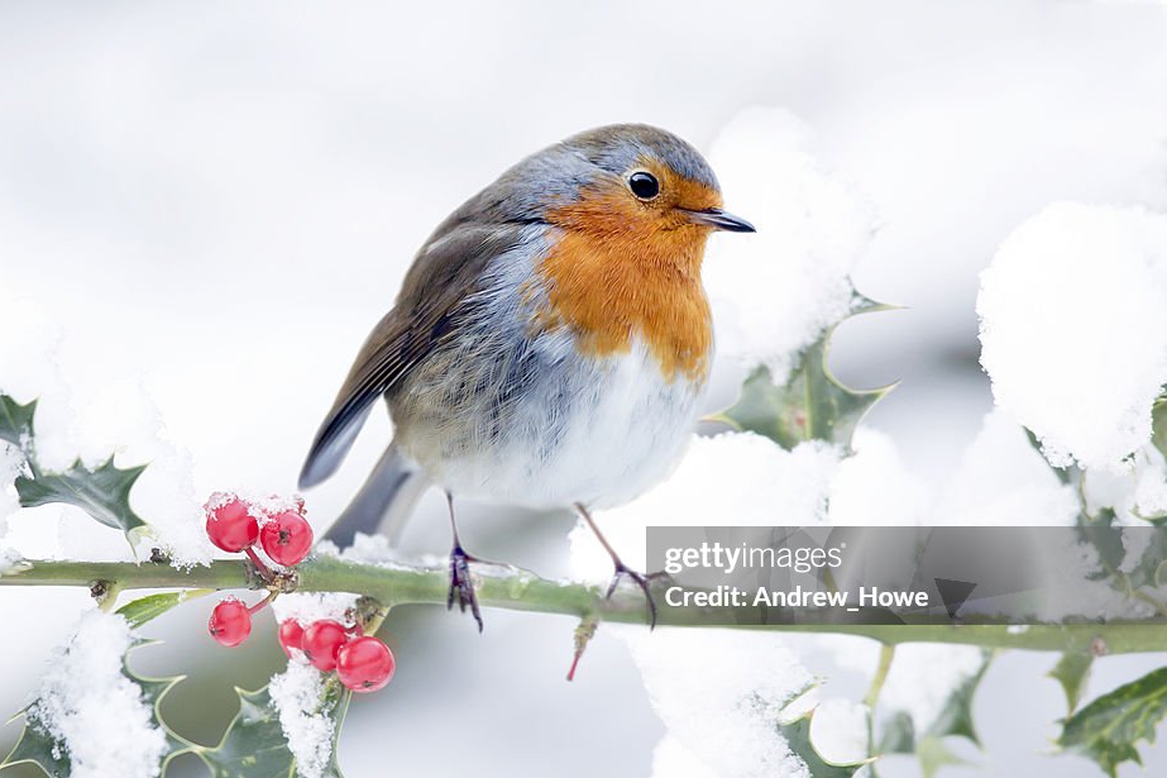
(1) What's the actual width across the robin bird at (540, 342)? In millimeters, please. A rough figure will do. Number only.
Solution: 72
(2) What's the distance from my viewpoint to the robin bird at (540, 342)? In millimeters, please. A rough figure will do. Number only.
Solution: 401
